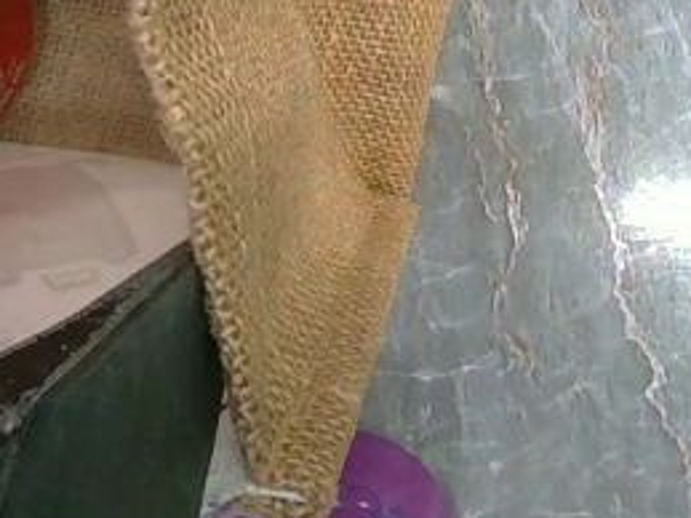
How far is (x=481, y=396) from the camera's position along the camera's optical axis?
288mm

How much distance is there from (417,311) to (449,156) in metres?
0.043

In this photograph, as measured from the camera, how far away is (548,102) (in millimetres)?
265

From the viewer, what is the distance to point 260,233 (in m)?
0.147

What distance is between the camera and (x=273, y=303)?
0.152 m

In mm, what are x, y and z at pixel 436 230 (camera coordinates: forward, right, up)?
(278, 24, 8)

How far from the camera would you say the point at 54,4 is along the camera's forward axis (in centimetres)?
27.7

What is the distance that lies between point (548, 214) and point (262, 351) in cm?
14.6

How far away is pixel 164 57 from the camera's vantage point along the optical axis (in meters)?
0.122

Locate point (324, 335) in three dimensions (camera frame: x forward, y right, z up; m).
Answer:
(0.170, -0.003, -0.012)

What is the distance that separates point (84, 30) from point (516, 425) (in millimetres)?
156

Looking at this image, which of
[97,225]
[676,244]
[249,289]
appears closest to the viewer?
[249,289]

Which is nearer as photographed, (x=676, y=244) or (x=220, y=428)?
(x=220, y=428)

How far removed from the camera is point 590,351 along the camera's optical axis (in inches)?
11.04

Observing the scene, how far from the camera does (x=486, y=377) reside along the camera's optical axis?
0.941 ft

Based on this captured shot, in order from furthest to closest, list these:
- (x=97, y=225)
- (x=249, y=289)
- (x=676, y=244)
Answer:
(x=676, y=244)
(x=97, y=225)
(x=249, y=289)

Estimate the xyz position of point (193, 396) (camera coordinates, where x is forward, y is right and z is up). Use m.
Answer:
(0.130, -0.018, -0.016)

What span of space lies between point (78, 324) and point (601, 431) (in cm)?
20.1

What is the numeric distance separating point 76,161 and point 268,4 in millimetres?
121

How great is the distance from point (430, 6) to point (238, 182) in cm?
10.3

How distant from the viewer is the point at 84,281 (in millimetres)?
203

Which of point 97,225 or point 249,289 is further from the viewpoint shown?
point 97,225
